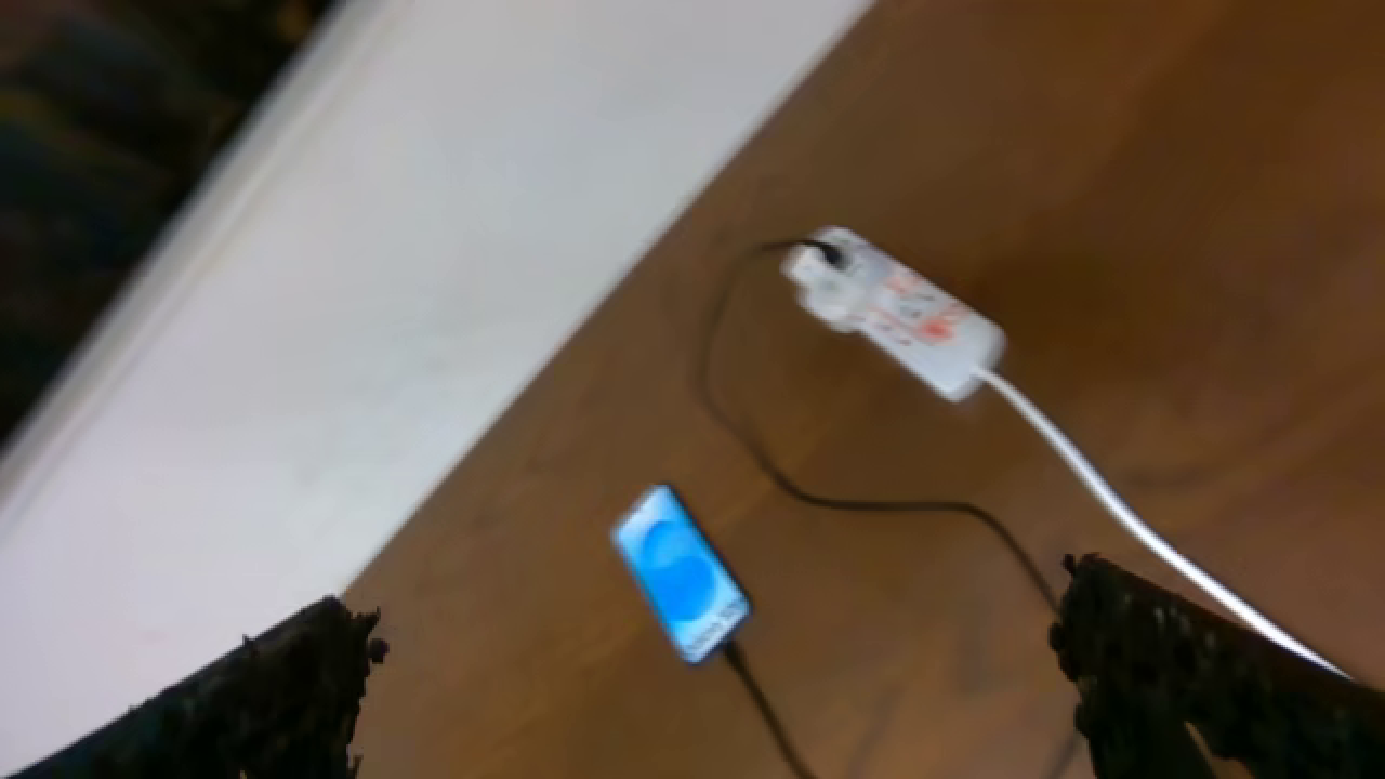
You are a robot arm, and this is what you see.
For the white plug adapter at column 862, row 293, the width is 66 mm.
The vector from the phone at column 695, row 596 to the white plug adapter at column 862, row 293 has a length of 290 mm.
